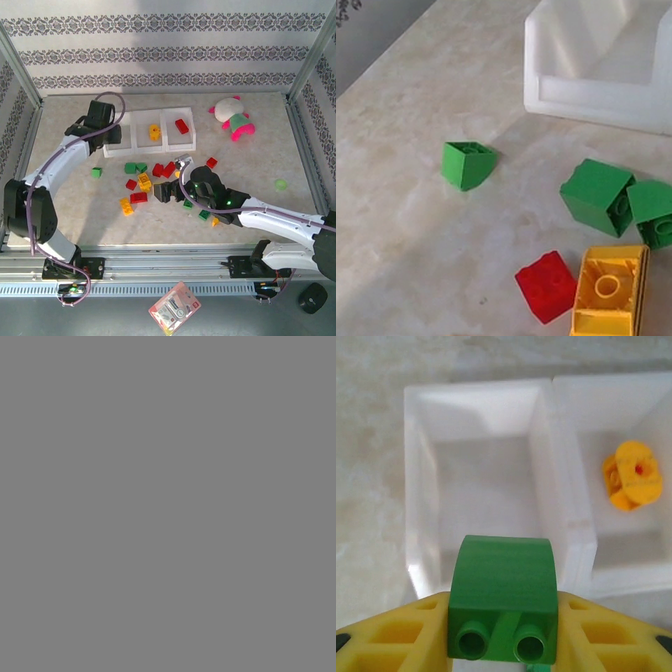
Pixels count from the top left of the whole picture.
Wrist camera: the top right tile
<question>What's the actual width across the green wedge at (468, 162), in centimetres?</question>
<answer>4.4</answer>
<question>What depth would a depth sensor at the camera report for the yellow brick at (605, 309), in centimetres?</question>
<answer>24.7</answer>
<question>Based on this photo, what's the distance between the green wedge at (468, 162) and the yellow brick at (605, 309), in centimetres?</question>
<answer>18.6</answer>
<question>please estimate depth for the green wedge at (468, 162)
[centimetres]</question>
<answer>38.1</answer>
